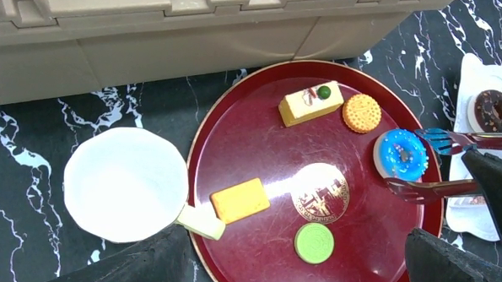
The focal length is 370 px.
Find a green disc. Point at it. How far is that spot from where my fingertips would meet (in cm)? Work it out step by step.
Where the fingertips would meet: pixel (295, 232), depth: about 14.9 cm
Green disc: pixel (315, 243), depth: about 40.2 cm
Forward = object depth - fingertip depth = 40.2 - 14.9 = 25.3 cm
Right of the fingertips: about 1.8 cm
Down from the fingertips: about 4.3 cm
Straight-line distance = sqrt(forward^2 + right^2 + down^2) = sqrt(25.3^2 + 1.8^2 + 4.3^2) = 25.7 cm
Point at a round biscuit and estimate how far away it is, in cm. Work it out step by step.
Position in the image: (363, 113)
Edges: (347, 99), (376, 128)
Apparent size = sqrt((376 - 347)^2 + (128 - 99)^2) = 41 px
Physical size: about 4.9 cm
Depth = focal length * physical size / apparent size = 370 * 4.9 / 41 = 44.2 cm
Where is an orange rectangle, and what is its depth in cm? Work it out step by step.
Position in the image: (240, 200)
Edges: (215, 210), (265, 191)
Apparent size = sqrt((265 - 215)^2 + (210 - 191)^2) = 53 px
Physical size: about 5.5 cm
Depth = focal length * physical size / apparent size = 370 * 5.5 / 53 = 38.4 cm
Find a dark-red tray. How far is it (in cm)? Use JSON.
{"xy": [271, 278], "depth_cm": 38.9}
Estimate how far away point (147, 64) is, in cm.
33.0
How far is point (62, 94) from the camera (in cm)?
34.0
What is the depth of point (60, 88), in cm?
32.4
